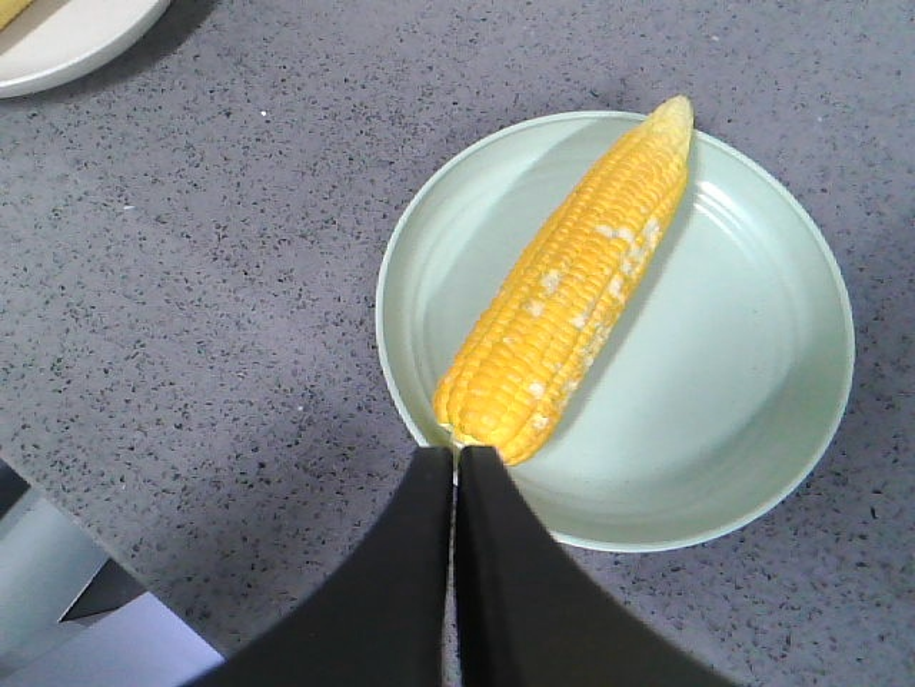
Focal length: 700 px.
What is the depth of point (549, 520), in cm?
25.5
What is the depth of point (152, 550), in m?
0.273
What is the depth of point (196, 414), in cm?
28.8
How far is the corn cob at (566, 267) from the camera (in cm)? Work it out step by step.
Real size ≈ 4.1 cm
Endpoints: (529, 246), (626, 302)
Size in pixels = √((626 - 529)² + (302 - 246)²) = 112 px
Depth = focal length · real size / size in pixels = 700 · 4.1 / 112 = 25.6 cm
